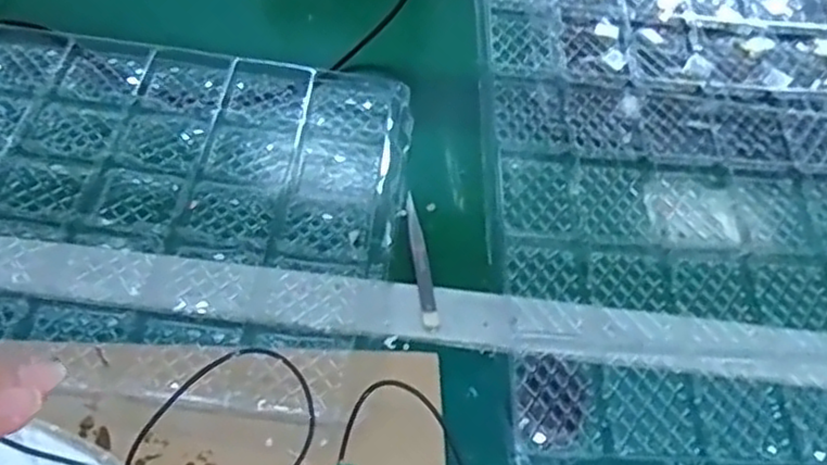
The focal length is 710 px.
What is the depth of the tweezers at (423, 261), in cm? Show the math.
Opposite edges: (409, 191), (432, 330)
Physical size across the line of sight ~ 10.1 cm
Size in pixels = sqrt((432 - 409)**2 + (330 - 191)**2) = 141 px
Distance = focal length * physical size / size in pixels = 710 * 10.1 / 141 = 50.9 cm
